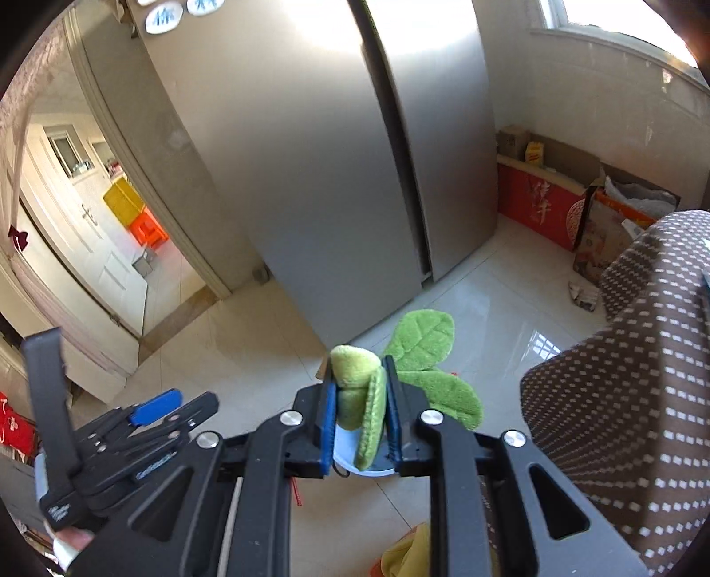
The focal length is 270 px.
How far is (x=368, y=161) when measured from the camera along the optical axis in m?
0.611

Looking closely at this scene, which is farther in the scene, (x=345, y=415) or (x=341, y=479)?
(x=341, y=479)

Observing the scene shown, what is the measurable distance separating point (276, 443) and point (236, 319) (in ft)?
4.398

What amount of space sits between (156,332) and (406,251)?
165.8 centimetres

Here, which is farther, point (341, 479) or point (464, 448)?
point (341, 479)

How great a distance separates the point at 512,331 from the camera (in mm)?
825

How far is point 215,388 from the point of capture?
1.029m

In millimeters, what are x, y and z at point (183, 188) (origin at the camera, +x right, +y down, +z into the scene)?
(-783, -484, 983)

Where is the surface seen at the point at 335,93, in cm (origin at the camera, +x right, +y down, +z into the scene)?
(-4.7, -43.3, 46.7)

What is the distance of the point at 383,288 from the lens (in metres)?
0.898

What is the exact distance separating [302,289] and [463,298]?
23.41 inches

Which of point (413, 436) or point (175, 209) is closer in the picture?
point (413, 436)

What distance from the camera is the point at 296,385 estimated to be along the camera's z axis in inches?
37.02

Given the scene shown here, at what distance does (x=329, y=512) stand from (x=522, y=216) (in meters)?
1.412

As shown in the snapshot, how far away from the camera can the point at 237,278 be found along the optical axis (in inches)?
54.92

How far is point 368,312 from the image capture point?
0.933 meters

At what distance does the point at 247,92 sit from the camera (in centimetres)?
38.2
